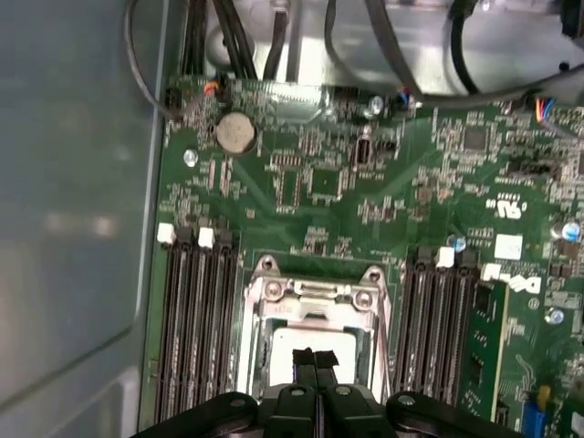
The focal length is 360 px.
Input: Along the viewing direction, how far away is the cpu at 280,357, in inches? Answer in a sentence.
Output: The cpu at 280,357 is at a depth of 7.2 in.
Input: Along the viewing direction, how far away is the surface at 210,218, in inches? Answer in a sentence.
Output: The surface at 210,218 is at a depth of 7.6 in.
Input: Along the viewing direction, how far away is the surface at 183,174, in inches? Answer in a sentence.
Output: The surface at 183,174 is at a depth of 7.6 in.
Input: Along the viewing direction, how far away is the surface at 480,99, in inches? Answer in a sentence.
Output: The surface at 480,99 is at a depth of 6.9 in.
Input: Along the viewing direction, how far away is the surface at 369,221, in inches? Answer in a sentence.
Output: The surface at 369,221 is at a depth of 7.4 in.
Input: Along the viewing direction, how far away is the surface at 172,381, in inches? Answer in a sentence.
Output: The surface at 172,381 is at a depth of 7.6 in.
